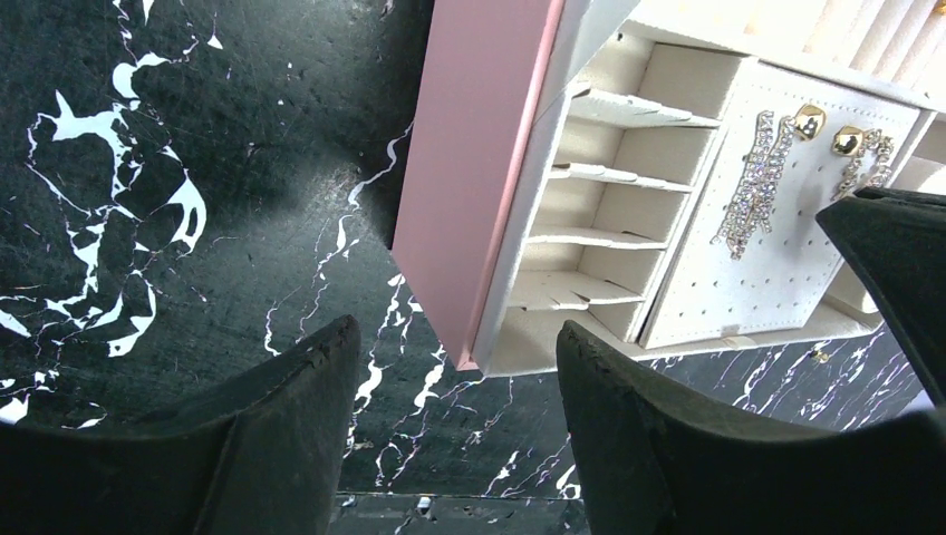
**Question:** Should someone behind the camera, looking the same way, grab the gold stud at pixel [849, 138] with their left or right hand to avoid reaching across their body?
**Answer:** right

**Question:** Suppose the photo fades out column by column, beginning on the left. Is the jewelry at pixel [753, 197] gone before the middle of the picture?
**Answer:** no

